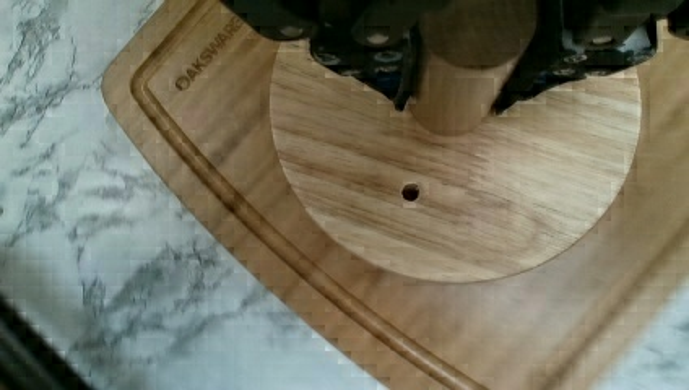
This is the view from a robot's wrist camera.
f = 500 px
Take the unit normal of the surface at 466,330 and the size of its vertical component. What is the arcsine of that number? About 88 deg
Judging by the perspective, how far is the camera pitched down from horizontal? About 80 deg
